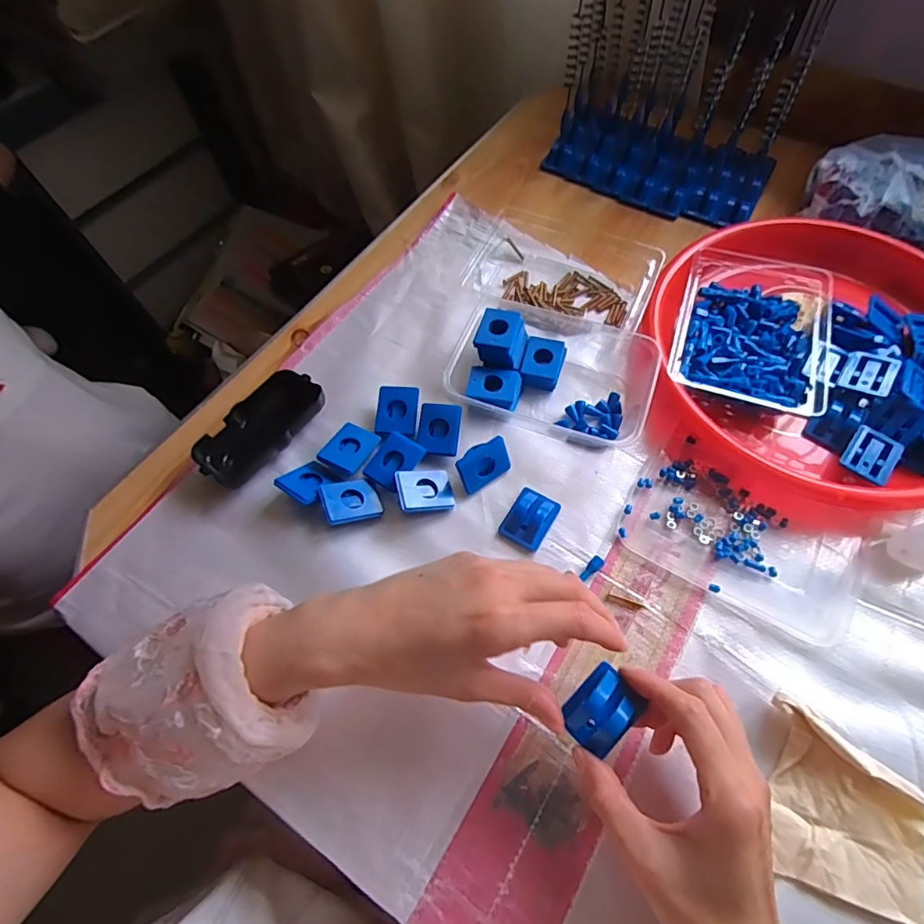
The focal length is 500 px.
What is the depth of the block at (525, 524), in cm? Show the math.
Edge pixels: (542, 494), (514, 544)
Actual span ≈ 4.5 cm
Apparent span = √((542 − 514)² + (544 − 494)²) = 57 px
Depth = focal length × actual span / apparent span = 500 × 4.5 / 57 = 39.5 cm
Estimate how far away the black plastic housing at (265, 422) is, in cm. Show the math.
Edge pixels: (207, 476), (309, 376)
Actual span ≈ 11.8 cm
Apparent span = √((309 − 207)² + (476 − 376)²) = 143 px
Depth = focal length × actual span / apparent span = 500 × 11.8 / 143 = 41.3 cm
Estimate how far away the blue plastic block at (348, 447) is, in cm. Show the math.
Edge pixels: (372, 431), (334, 472)
Actual span ≈ 4.5 cm
Apparent span = √((372 − 334)² + (472 − 431)²) = 56 px
Depth = focal length × actual span / apparent span = 500 × 4.5 / 56 = 40.2 cm
